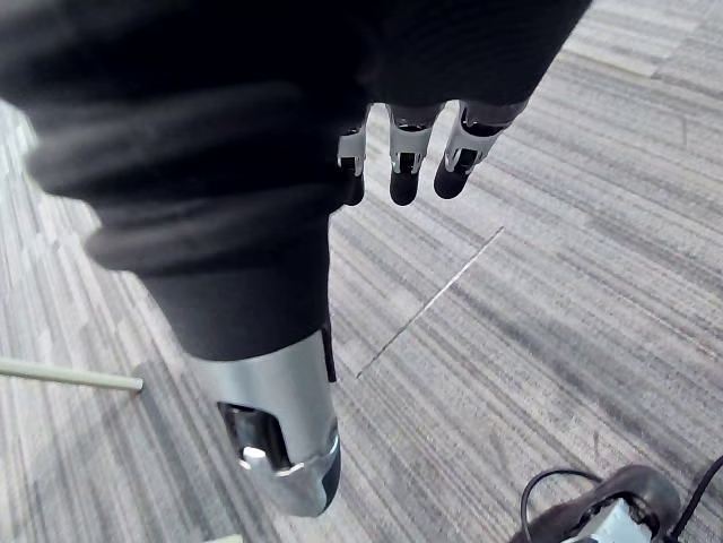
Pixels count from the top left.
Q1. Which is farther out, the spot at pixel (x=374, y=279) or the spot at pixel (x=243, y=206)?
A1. spot at pixel (x=374, y=279)

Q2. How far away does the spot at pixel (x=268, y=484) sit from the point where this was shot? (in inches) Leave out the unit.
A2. 2.8

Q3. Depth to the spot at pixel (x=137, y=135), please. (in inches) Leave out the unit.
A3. 1.6

